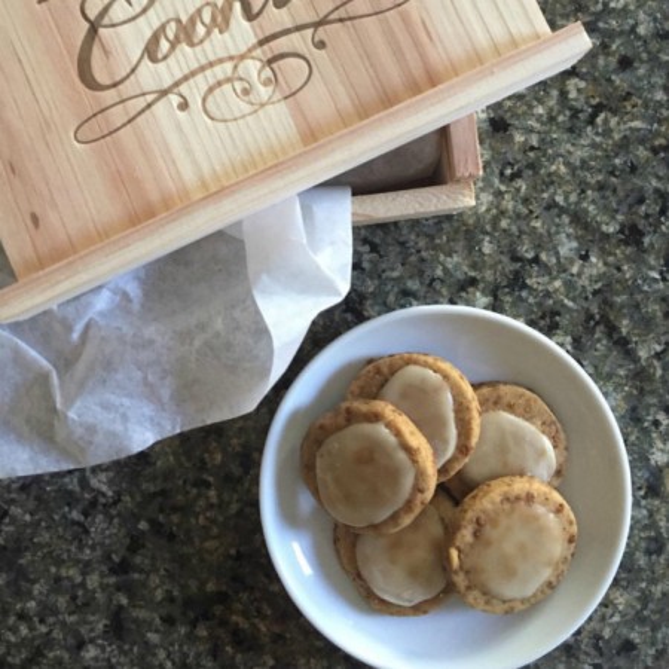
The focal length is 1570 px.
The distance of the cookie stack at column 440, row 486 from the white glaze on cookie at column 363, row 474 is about 2 inches.
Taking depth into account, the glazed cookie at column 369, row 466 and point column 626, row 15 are 9 inches apart.
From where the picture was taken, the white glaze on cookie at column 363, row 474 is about 24 inches away.
